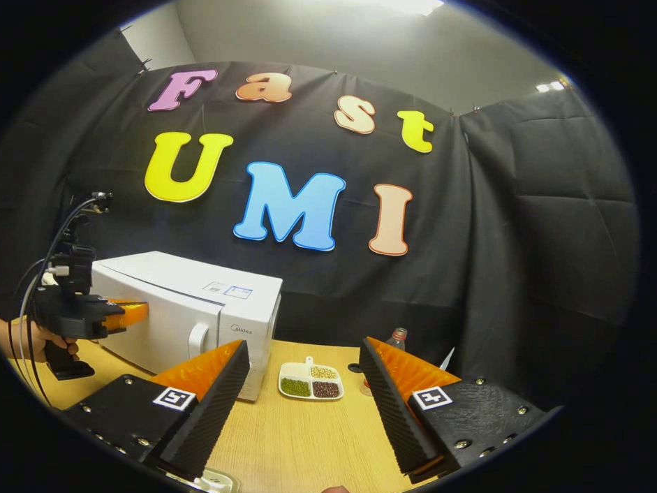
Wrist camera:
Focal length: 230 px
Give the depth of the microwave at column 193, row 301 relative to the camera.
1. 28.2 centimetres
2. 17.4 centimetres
1
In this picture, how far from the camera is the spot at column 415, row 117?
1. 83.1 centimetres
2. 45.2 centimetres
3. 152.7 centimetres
1
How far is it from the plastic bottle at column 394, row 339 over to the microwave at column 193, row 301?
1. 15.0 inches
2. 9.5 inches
1
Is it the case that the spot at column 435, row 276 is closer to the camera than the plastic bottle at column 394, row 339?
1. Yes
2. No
2
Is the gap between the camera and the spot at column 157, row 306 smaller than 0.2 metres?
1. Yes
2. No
2
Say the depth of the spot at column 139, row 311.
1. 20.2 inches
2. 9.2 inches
2
